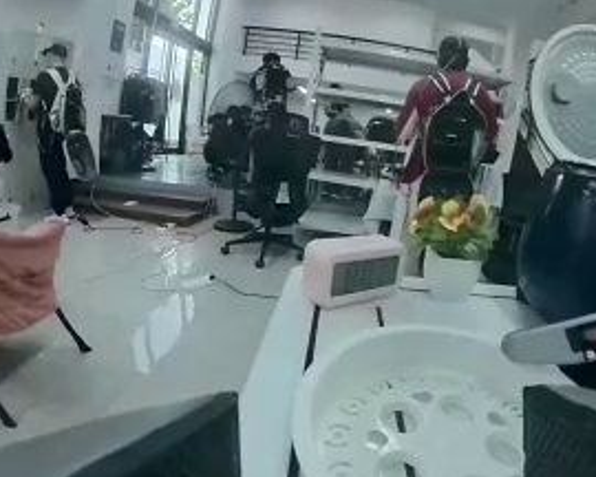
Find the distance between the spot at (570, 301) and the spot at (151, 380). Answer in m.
Roughly 1.45 m
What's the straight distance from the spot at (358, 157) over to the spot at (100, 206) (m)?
Roughly 2.79 m
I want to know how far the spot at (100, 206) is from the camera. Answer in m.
Roughly 3.49 m
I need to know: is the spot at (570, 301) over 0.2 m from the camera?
Yes
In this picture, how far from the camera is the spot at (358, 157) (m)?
Roughly 3.39 m
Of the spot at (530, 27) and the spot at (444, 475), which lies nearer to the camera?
The spot at (444, 475)
